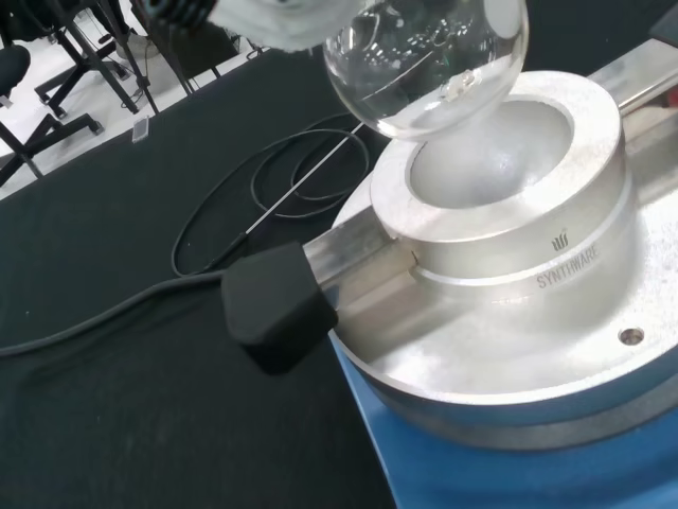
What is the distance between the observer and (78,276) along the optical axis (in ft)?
1.695

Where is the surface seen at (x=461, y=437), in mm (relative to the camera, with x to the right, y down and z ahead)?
(36, 55, 195)

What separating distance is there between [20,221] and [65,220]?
75 millimetres

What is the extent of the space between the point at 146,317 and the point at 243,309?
0.846ft

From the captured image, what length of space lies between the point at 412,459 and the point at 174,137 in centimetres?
49.0

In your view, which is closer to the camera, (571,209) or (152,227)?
(571,209)

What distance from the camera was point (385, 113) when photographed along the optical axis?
17.2cm

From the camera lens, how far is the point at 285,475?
0.301 metres

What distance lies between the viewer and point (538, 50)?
45.5 centimetres

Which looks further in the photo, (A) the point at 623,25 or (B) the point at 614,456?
(A) the point at 623,25

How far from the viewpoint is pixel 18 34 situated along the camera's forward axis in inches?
120.09

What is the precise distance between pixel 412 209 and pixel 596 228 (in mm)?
52

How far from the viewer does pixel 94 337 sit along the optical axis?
0.447m

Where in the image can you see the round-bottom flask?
(424, 59)

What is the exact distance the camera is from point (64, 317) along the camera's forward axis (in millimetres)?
483

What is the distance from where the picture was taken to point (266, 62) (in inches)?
25.72

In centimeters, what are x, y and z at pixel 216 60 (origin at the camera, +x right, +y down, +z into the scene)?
(-47.9, -74.5, 248.6)

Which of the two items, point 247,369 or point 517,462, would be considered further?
point 247,369
